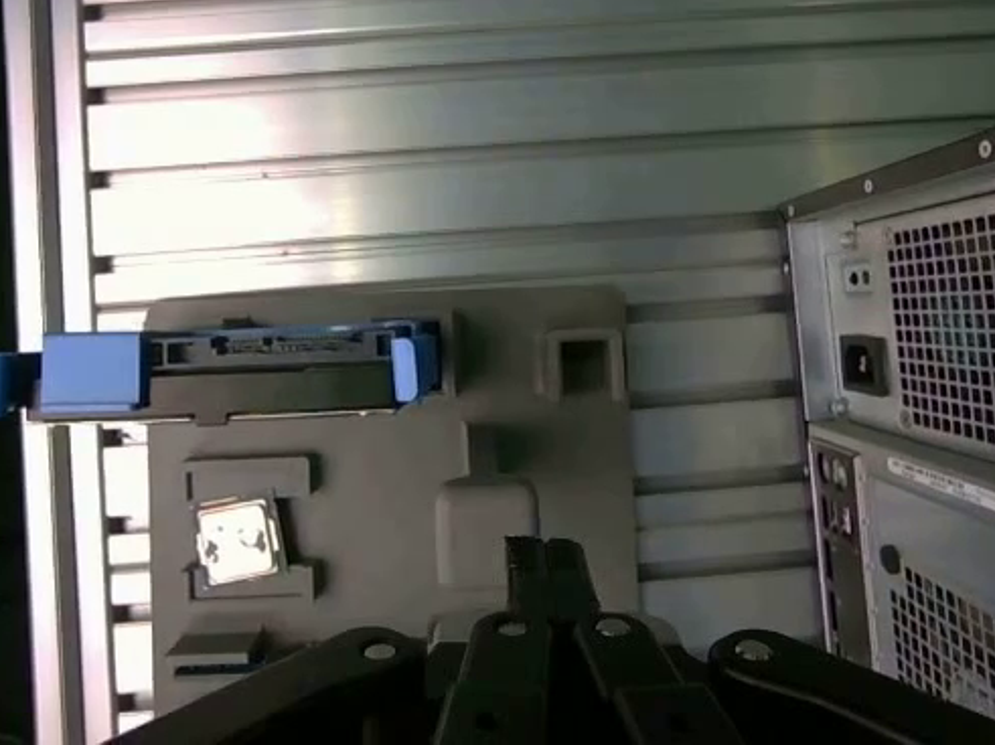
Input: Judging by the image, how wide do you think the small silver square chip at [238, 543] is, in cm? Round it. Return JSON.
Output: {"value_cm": 4}
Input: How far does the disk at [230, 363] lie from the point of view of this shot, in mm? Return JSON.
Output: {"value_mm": 214}
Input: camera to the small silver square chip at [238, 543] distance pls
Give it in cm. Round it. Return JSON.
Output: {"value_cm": 34}
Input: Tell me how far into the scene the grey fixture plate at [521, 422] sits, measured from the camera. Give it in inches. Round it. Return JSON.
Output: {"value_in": 14}
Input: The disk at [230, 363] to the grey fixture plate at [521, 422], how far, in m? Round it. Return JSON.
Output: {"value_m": 0.18}
